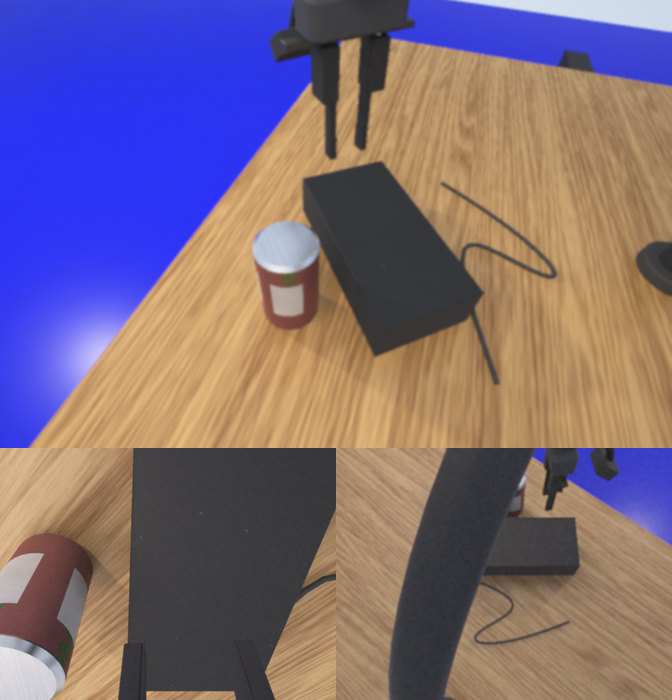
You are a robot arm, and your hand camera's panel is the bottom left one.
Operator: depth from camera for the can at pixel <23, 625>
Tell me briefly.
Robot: 162 mm or so.
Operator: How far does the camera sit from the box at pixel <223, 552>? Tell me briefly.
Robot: 196 mm, roughly.
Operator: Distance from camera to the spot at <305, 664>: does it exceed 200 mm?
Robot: yes
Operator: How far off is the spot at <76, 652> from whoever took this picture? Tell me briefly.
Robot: Depth: 333 mm.
